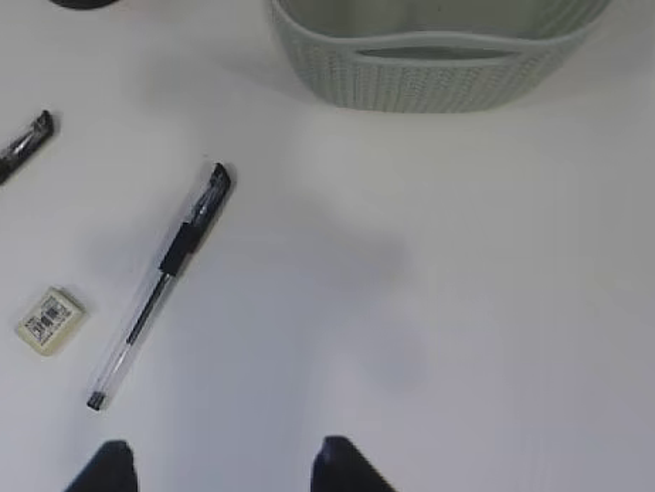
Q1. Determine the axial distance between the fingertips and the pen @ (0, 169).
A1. 30.2 centimeters

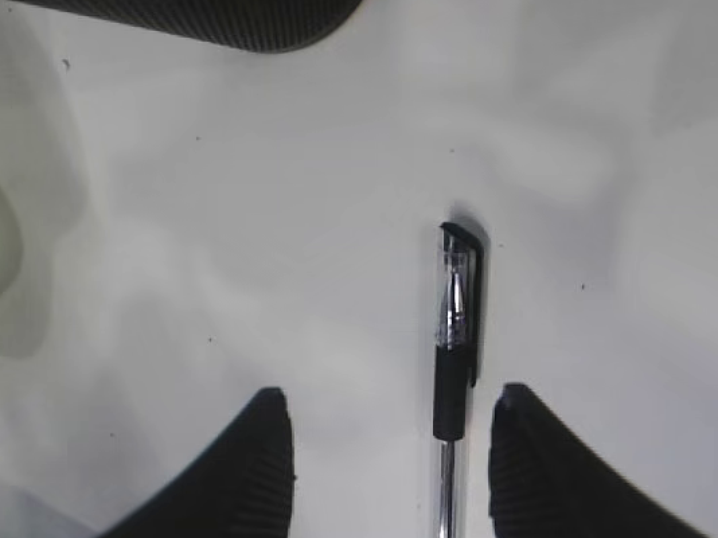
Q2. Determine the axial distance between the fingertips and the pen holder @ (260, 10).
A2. 8.3 centimeters

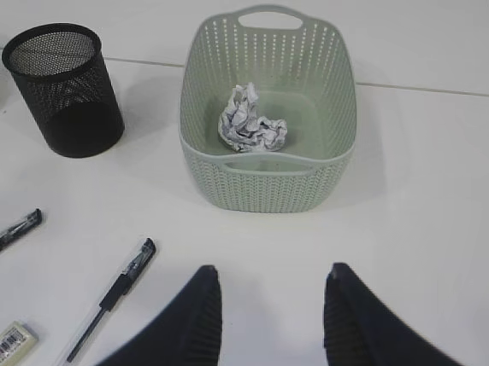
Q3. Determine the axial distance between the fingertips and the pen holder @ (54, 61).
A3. 34.7 centimeters

